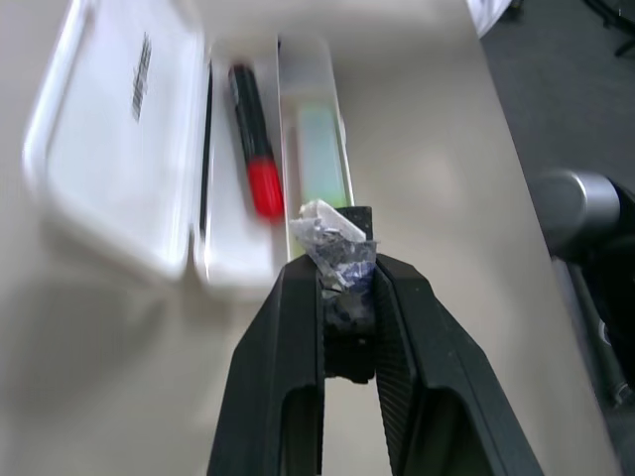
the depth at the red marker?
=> 22.4 cm
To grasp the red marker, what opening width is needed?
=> 1.5 cm
